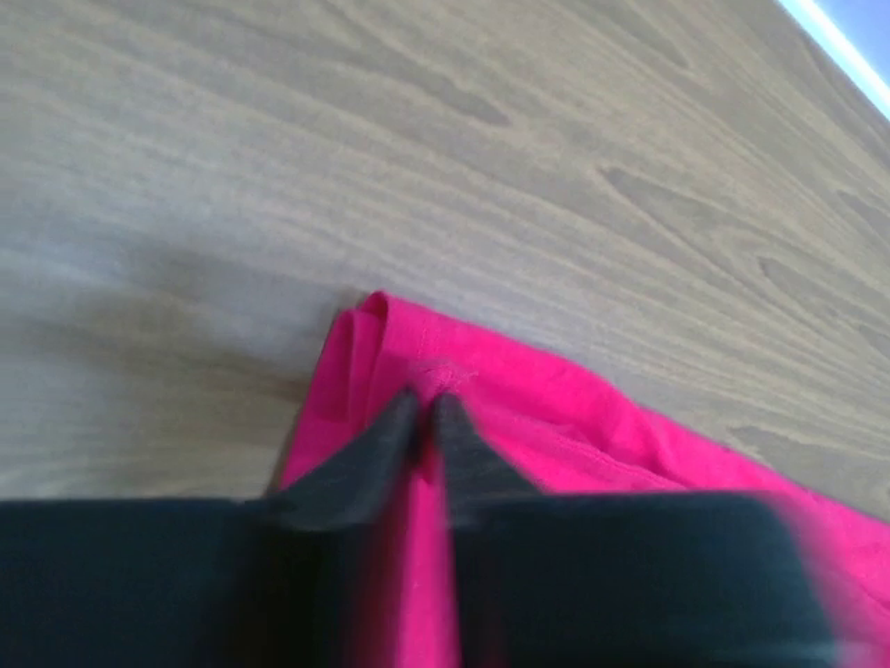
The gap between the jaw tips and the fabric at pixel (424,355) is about 4.3cm.
